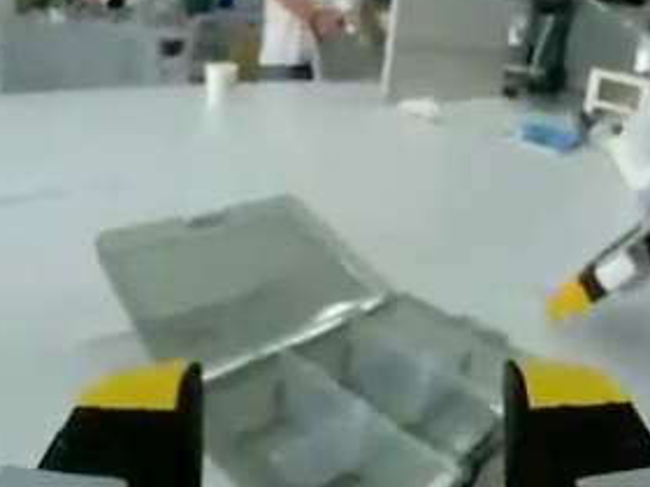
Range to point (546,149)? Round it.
1.01m
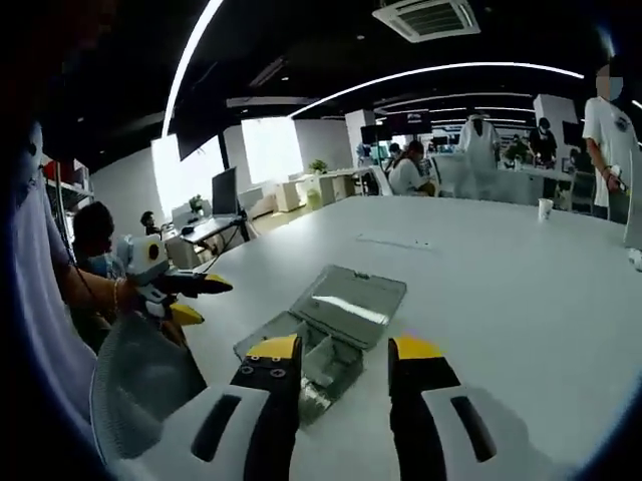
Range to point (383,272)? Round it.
0.49m
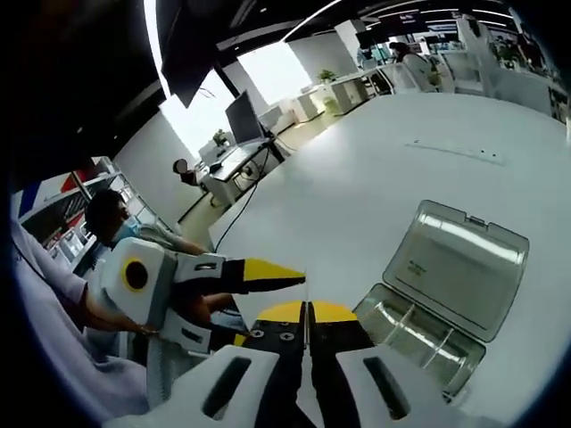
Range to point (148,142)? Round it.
3.10m
